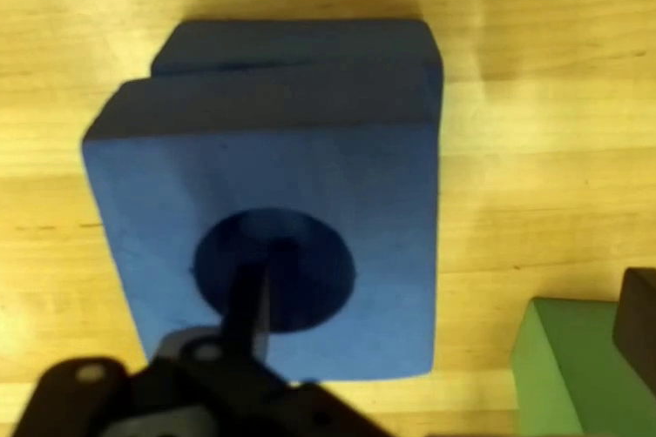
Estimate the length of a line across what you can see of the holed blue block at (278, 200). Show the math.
Physical size ≈ 7.1 cm
Opposite edges: (97, 200), (436, 200)
Size in pixels = 436 − 97 = 339 px
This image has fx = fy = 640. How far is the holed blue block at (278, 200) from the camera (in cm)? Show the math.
Distance = focal length × physical size / size in pixels = 640 × 7.1 / 339 = 13.4 cm
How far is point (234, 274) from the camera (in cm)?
14.8
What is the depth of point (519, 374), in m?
0.254
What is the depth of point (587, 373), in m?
0.212
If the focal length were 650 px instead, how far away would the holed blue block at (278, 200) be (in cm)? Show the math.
Distance = focal length × physical size / size in pixels = 650 × 7.1 / 339 = 13.6 cm
